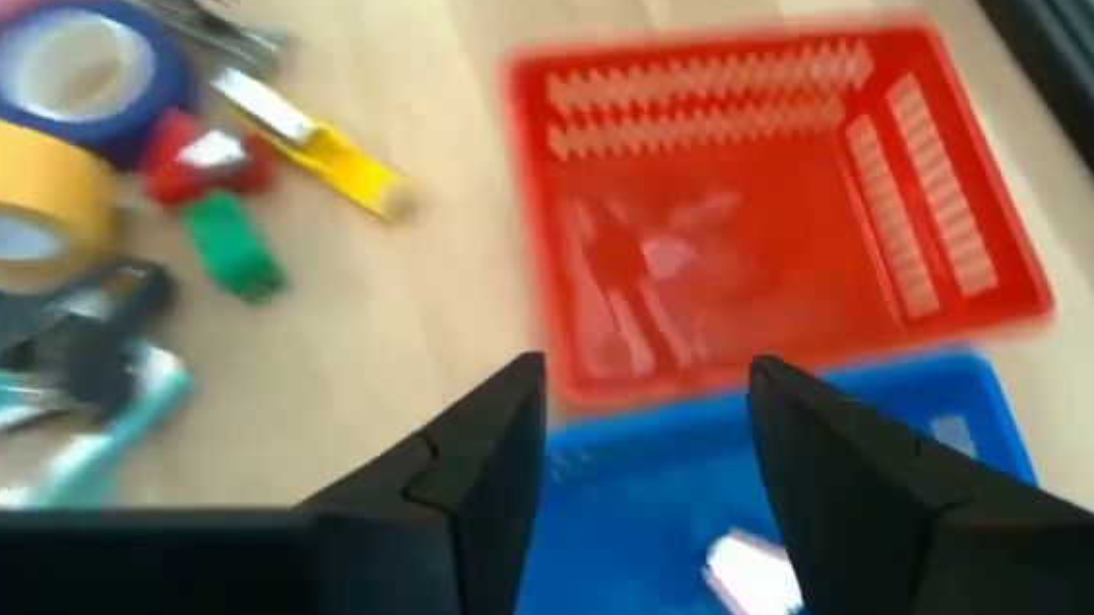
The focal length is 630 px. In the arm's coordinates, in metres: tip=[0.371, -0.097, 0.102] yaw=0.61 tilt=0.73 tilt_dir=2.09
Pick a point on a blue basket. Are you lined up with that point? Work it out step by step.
Blue basket: pixel (650, 484)
Going straight down, the gripper lands at: (614, 426)
Offset right in the picture ≈ 0.019 m
Offset up in the picture ≈ -0.012 m
Picture right, in the arm's axes = (cos(yaw), sin(yaw)) = (cos(0.61), sin(0.61)) = (0.820, 0.573)
Picture up, in the arm's axes = (-sin(yaw), cos(yaw)) = (-0.573, 0.820)
Move = offset right × picture right + offset up × picture up = 0.019 × (0.820, 0.573) + (-0.012) × (-0.573, 0.820) = (0.022, 0.001) m
Goal = tip + move = (0.371, -0.097) + (0.022, 0.001) = (0.393, -0.096) m
Distance to move = √(0.022² + 0.001²) = 0.022 m
Lined up (within 0.02 m)? 0.022 ≥ 0.02, so no
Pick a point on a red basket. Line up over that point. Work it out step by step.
Red basket: pixel (772, 216)
Going straight down, the gripper lands at: (614, 426)
Offset right in the picture ≈ 0.071 m
Offset up in the picture ≈ 0.089 m
Picture right, in the arm's axes = (cos(yaw), sin(yaw)) = (cos(0.61), sin(0.61)) = (0.820, 0.573)
Picture up, in the arm's axes = (-sin(yaw), cos(yaw)) = (-0.573, 0.820)
Move = offset right × picture right + offset up × picture up = 0.071 × (0.820, 0.573) + 0.089 × (-0.573, 0.820) = (0.007, 0.114) m
Goal = tip + move = (0.371, -0.097) + (0.007, 0.114) = (0.378, 0.017) m
Distance to move = √(0.007² + 0.114²) = 0.114 m
Lined up before moving (within 0.02 m)? 0.114 ≥ 0.02, so no
